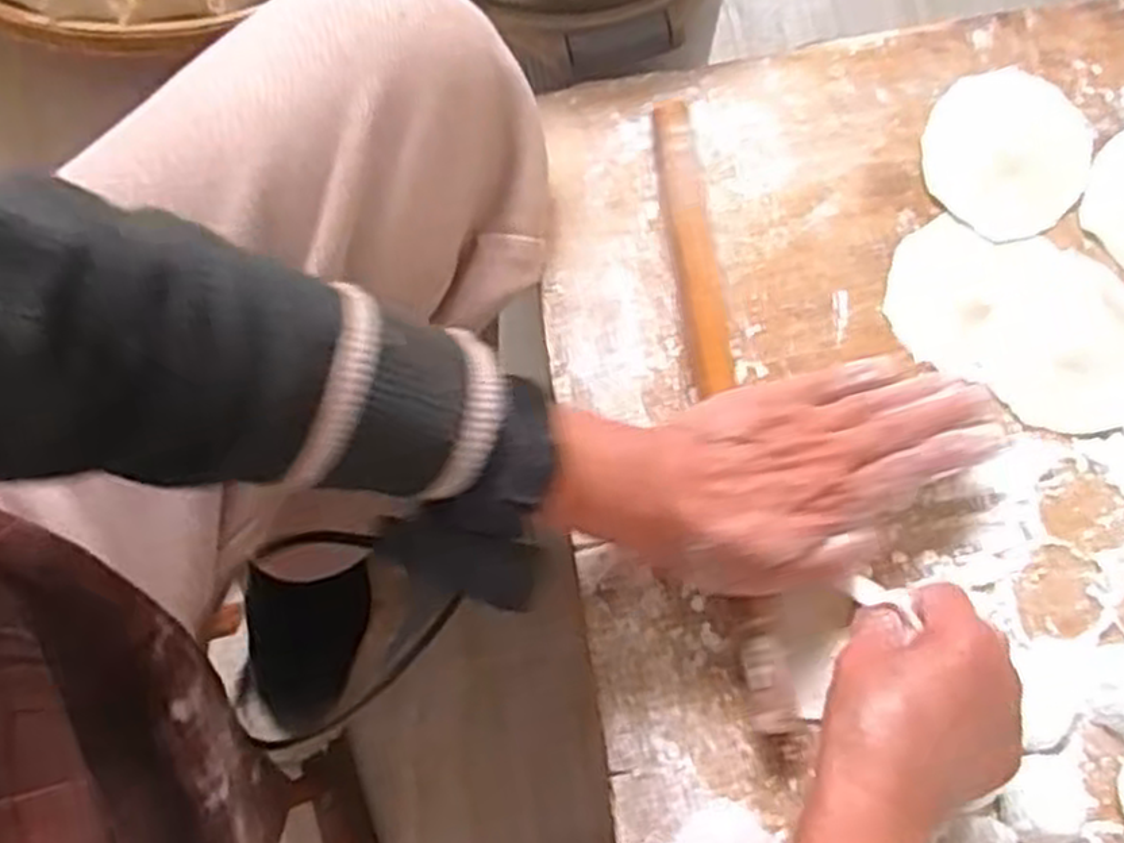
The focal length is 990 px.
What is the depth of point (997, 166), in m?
0.495
